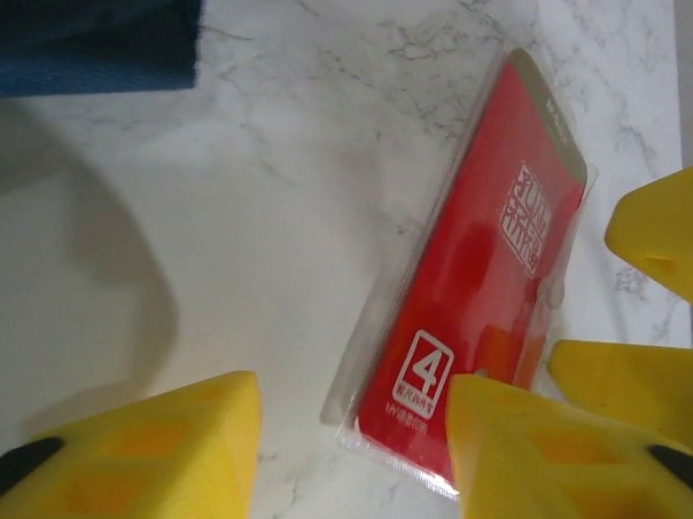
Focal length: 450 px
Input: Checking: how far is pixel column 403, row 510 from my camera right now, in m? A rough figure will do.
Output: About 0.14 m
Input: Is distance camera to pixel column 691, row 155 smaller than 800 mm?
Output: Yes
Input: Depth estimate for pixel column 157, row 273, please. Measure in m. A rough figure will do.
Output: About 0.09 m
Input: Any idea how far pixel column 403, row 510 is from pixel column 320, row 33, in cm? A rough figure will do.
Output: About 14 cm
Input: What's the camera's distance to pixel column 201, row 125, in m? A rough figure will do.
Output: About 0.10 m
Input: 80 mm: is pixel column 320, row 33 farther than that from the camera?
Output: Yes
